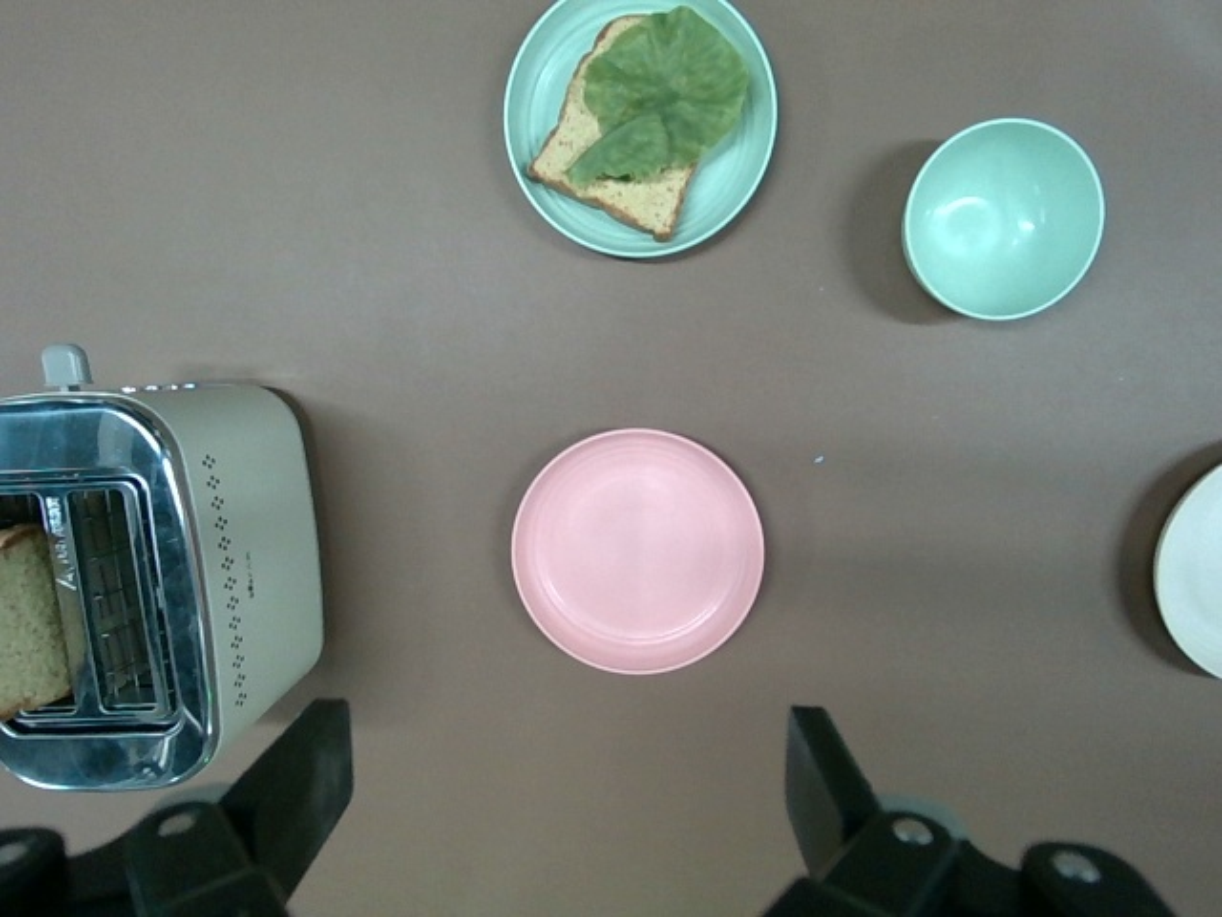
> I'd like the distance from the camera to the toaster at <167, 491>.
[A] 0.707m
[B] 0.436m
[B]
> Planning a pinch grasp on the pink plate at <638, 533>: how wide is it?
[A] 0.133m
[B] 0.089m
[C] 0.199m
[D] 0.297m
[C]
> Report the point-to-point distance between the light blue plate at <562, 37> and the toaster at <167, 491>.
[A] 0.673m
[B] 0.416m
[B]
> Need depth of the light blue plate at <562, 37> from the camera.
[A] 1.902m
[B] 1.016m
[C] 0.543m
[C]
